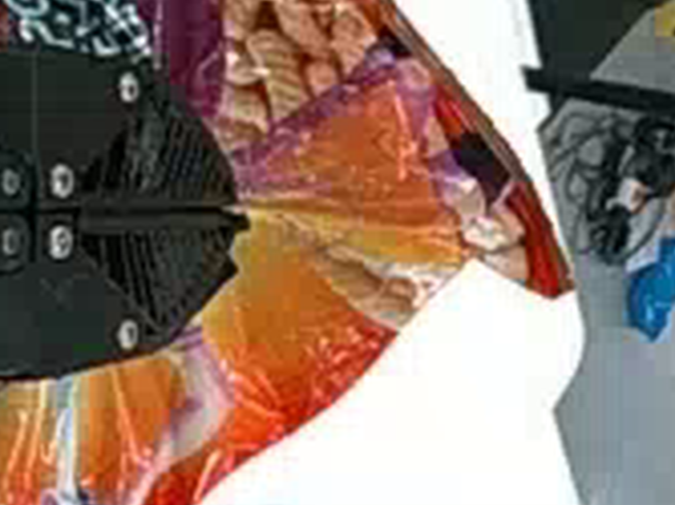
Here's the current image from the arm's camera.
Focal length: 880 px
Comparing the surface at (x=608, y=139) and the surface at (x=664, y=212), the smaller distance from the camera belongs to the surface at (x=608, y=139).
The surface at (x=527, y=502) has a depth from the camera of 86 centimeters.
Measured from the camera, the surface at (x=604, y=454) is 294 centimeters away.
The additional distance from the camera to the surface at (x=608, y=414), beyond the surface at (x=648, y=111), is 127 centimeters.
